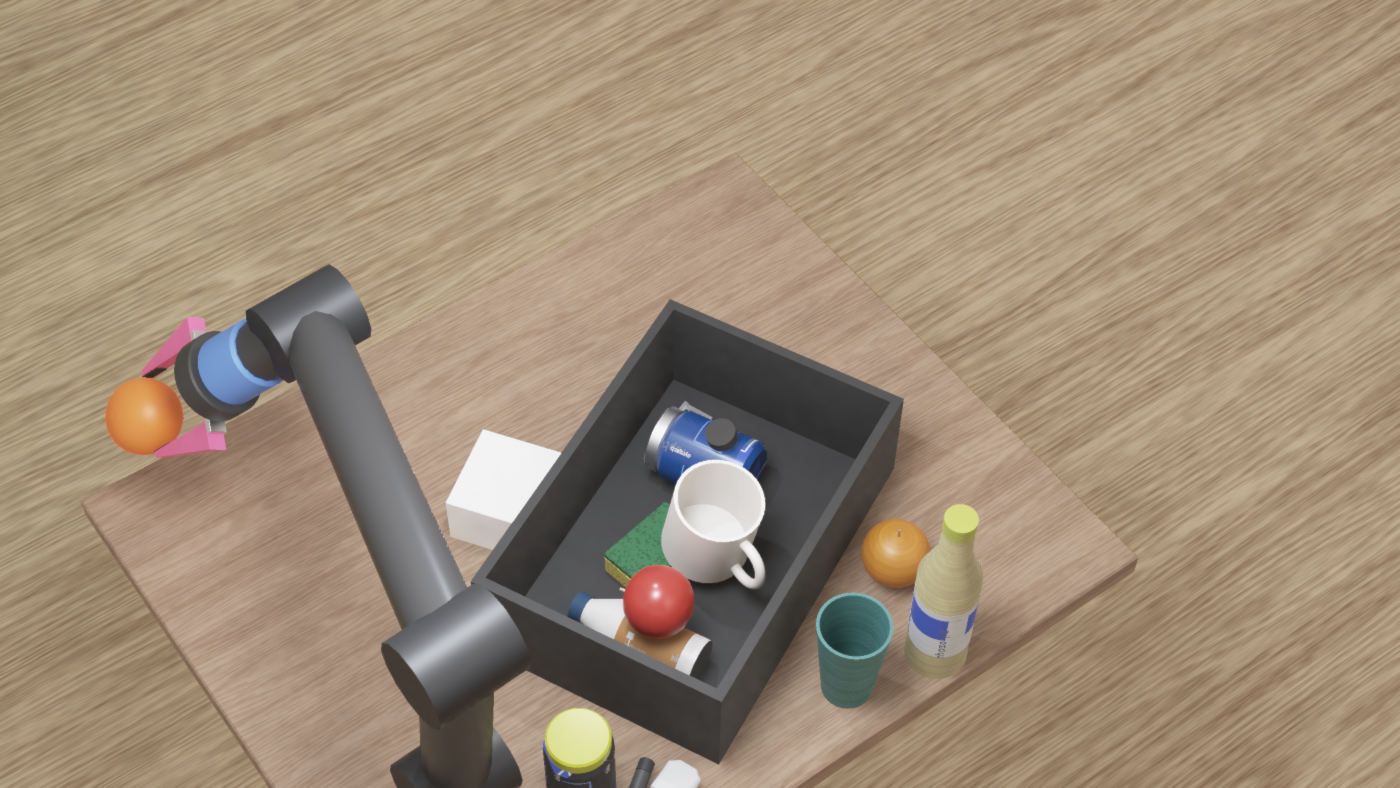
Range to the jar at pixel <579, 751>? Reply in plain English.
Answer:
About 192 centimeters from the camera.
Distance between the jar at pixel <579, 751> and the mug at pixel <715, 524> please
Reply in plain English.
Answer:
Close to 32 centimeters.
Given point <1164, 221> and the bottle at pixel <945, 598>, return the one closer to the camera. Reply in plain English.
Answer:
The bottle at pixel <945, 598> is closer.
How far are point <603, 671> and the bottle at pixel <945, 598> from each other? Reply in plain English.
Answer:
approx 32 centimeters
How far is the box at pixel <495, 487> from me, looking through this camera? Reply in plain English.
Answer:
The camera is 214 centimeters from the box at pixel <495, 487>.
Need depth of the mug at pixel <715, 524> from the camera. Reply in plain English.
Answer:
I'd say 215 centimeters.
What is the distance between the camera and point <603, 671>? Reply in plain English.
Answer:
I'd estimate 201 centimeters.
is point <370, 151> behind point <757, 384> depth-wise
Answer:
Yep.
